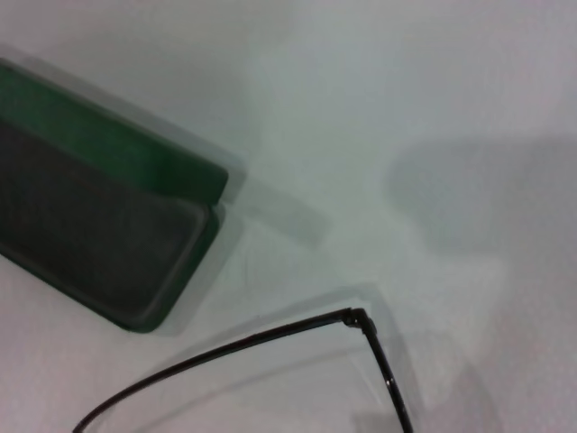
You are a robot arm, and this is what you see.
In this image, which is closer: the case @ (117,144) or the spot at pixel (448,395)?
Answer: The case @ (117,144) is closer.
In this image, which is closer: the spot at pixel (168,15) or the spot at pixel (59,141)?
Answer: The spot at pixel (59,141) is closer.
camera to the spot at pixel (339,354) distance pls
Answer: The depth is 9.7in.
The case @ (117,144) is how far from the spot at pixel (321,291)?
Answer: It comes to 4.5in.
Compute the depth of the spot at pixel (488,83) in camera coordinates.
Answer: Its depth is about 10.9in.
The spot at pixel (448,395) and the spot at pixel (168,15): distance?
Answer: approx 9.7in
